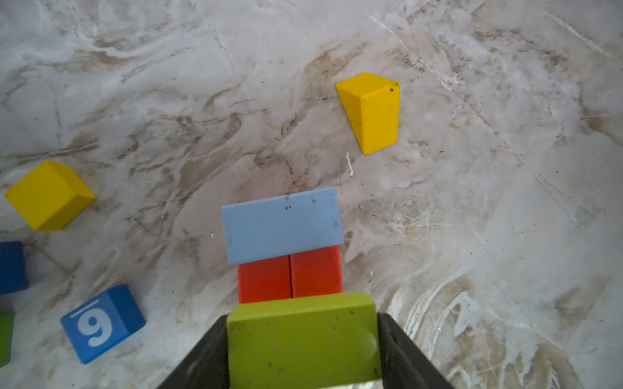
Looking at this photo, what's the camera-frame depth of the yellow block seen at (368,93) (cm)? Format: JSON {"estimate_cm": 14.2}
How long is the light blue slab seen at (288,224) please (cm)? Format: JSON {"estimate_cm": 5.9}
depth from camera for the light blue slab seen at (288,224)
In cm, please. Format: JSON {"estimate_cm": 11.3}
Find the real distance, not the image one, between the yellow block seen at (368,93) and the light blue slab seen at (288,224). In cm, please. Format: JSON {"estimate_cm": 9.6}
